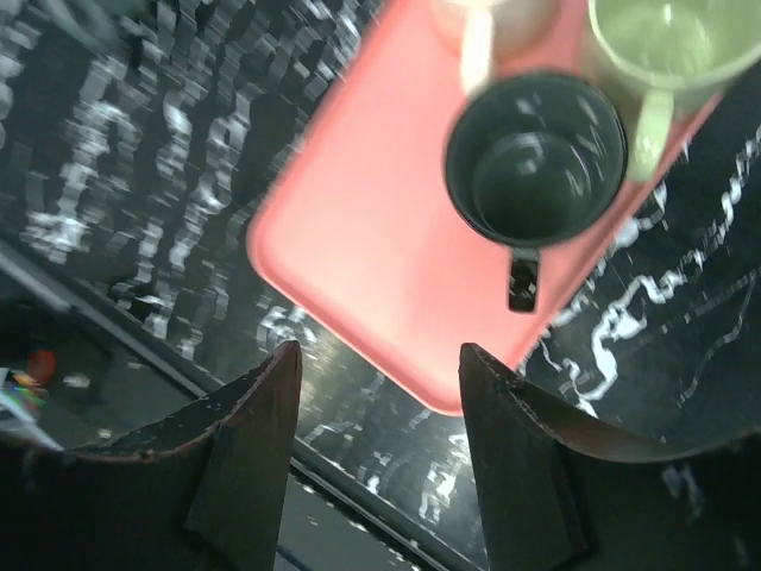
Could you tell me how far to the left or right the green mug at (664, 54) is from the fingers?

Maybe 175 millimeters right.

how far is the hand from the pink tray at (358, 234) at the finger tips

210 millimeters.

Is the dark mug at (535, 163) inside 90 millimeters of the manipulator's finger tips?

No

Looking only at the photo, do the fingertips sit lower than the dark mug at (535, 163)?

Yes.

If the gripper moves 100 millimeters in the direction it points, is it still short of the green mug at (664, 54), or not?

Yes

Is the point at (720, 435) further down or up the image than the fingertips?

The point at (720, 435) is further down in the image.

